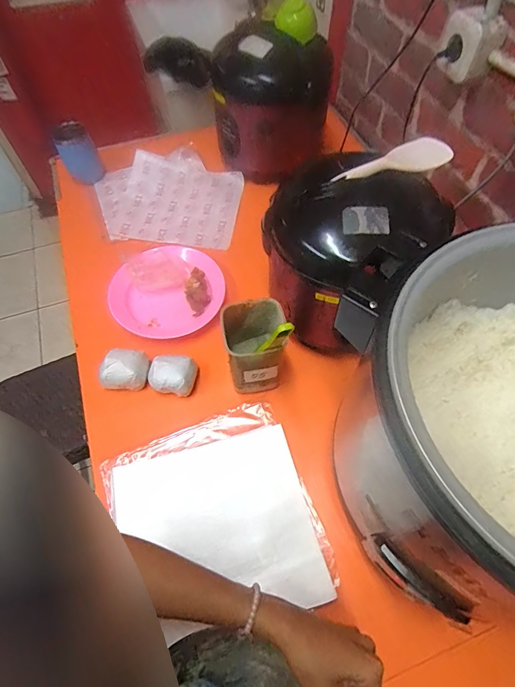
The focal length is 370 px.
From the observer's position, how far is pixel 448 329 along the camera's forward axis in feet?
1.544

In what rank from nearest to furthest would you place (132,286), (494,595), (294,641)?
1. (494,595)
2. (294,641)
3. (132,286)

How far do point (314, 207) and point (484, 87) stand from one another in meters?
0.392

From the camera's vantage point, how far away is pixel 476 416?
18.40 inches

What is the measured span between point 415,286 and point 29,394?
3.429 ft

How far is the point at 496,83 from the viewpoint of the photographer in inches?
24.64

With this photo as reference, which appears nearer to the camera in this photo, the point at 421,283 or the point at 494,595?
the point at 494,595

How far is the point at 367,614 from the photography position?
0.516m

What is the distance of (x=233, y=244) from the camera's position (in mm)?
857

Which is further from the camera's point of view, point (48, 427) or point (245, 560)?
point (48, 427)

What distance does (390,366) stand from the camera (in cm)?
31.2

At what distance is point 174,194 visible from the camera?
0.928 meters

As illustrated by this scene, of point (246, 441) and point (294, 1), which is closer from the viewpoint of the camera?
point (246, 441)

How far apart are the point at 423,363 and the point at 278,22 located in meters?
0.754

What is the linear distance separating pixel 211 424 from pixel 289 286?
0.262 meters

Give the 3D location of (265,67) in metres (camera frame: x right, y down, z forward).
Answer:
(0.018, -0.586, 0.793)

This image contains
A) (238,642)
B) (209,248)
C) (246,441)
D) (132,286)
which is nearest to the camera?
(238,642)

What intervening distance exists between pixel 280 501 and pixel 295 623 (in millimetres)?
219

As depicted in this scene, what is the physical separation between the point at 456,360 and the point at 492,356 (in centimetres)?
5.5

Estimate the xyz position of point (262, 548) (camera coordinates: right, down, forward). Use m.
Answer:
(0.007, 0.291, 0.528)

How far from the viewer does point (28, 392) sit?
1027mm

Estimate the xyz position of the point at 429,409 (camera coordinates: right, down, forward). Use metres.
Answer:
(0.210, 0.080, 0.457)

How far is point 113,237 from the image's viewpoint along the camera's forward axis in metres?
0.854
